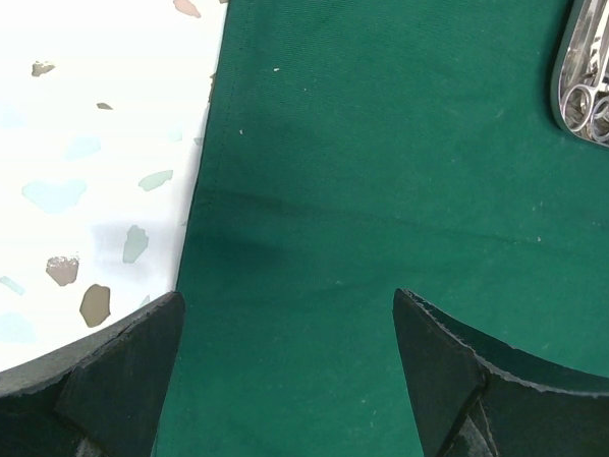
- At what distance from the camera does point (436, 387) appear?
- I'd estimate 10.2cm.
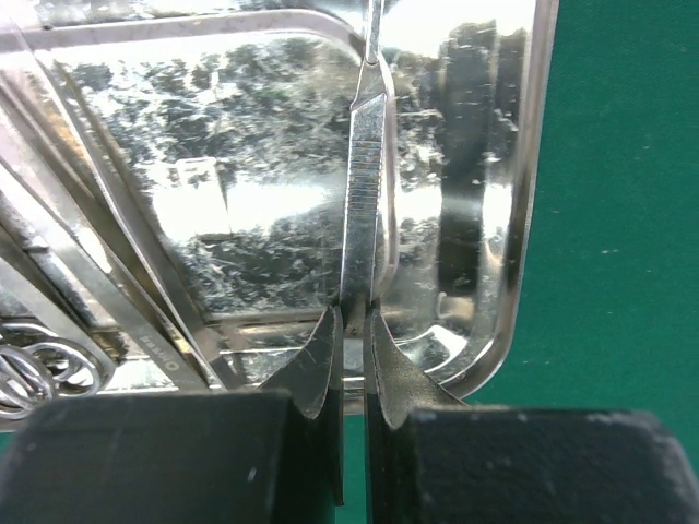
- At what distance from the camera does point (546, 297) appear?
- I'd estimate 14.7cm.
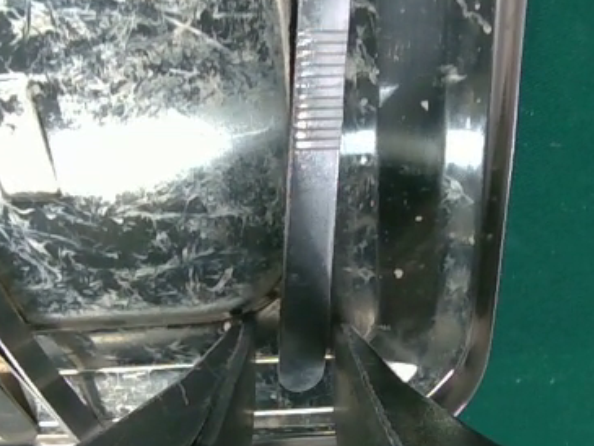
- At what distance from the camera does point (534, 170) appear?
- I'd estimate 12.9cm.
